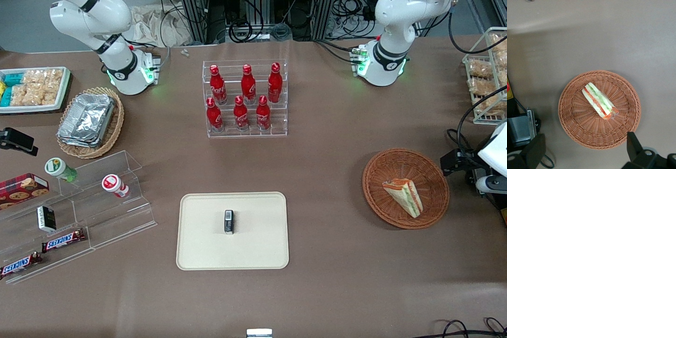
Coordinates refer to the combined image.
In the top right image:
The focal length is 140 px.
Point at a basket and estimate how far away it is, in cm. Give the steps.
Location: (572, 107)
Opposite edges: (570, 138), (627, 81)
Apparent size = √((627 - 570)² + (138 - 81)²) = 81 px
True size ≈ 29.3 cm
Depth = focal length × true size / apparent size = 140 × 29.3 / 81 = 50.6 cm
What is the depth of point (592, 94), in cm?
46.6
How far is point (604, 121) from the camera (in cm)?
53.9
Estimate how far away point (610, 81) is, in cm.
50.8
